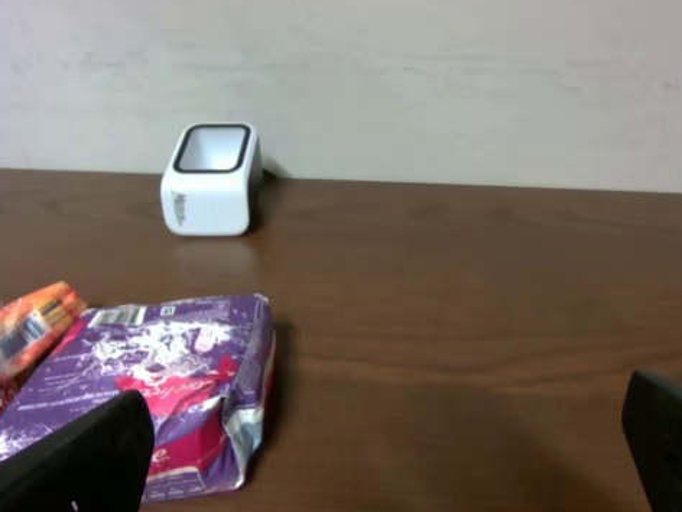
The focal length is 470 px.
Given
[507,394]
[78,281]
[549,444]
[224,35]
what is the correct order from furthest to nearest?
[224,35]
[78,281]
[507,394]
[549,444]

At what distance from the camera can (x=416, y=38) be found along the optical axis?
0.51 meters

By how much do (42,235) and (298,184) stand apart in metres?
0.28

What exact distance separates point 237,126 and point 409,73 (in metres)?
0.20

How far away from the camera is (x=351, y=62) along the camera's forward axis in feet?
1.75

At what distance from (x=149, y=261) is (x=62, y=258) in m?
0.09

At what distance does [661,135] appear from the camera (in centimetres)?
51.5

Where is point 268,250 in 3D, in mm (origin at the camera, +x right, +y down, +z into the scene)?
(-70, -5, 467)

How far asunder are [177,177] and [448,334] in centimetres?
30.4

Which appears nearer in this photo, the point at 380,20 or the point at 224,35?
the point at 380,20

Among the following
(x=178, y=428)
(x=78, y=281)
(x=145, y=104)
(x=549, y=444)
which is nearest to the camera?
(x=178, y=428)

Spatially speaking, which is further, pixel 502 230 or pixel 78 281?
pixel 502 230

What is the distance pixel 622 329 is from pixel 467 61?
0.33 m

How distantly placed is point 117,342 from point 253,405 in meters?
0.08

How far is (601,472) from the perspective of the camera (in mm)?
249

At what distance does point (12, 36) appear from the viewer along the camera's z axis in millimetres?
585

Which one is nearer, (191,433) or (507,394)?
(191,433)

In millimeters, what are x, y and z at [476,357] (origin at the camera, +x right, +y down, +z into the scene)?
(97, 73, 329)

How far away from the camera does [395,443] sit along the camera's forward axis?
27.5 cm

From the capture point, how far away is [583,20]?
0.47 metres

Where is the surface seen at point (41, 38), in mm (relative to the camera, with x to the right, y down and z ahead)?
(-356, -260, 581)

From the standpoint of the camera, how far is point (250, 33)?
21.13 inches

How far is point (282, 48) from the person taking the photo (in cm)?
53.8
